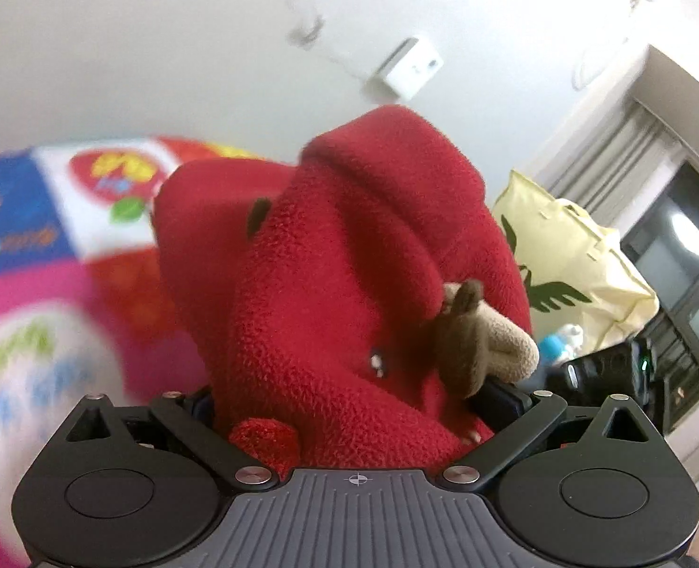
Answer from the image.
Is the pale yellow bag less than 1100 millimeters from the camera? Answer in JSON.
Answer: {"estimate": true}
